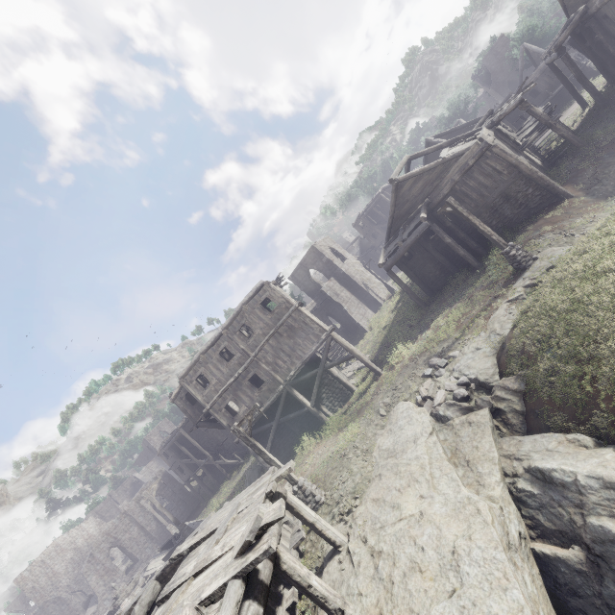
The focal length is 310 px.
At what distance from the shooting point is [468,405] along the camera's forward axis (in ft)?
36.4

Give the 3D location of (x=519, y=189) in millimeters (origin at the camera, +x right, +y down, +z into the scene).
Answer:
(12489, -6938, 18125)

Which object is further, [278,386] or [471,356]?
[278,386]

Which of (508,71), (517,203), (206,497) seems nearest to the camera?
(517,203)

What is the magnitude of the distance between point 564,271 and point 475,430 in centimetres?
630

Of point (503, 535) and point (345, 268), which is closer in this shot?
point (503, 535)

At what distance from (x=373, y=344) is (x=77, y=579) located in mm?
62502

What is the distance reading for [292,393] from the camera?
2052cm

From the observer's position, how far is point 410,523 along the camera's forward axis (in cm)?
780

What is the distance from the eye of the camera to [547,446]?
768 centimetres

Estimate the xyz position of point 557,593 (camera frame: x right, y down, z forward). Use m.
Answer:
(5.16, 5.89, 6.34)

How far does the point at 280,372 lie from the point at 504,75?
64.4 metres

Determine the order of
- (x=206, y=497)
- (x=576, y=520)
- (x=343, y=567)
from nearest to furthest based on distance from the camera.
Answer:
(x=576, y=520)
(x=343, y=567)
(x=206, y=497)

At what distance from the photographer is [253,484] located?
9.31m

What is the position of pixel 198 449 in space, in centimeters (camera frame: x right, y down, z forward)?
(-1521, 1976, 4288)

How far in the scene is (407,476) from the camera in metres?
9.60

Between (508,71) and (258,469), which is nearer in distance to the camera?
(258,469)

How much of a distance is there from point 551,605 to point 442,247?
63.3ft

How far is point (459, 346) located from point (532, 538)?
7.86 meters

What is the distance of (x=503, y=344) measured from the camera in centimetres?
1198

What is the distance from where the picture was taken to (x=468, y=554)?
600 cm

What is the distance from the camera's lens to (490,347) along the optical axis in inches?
496

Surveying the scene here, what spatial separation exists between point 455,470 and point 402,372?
920cm
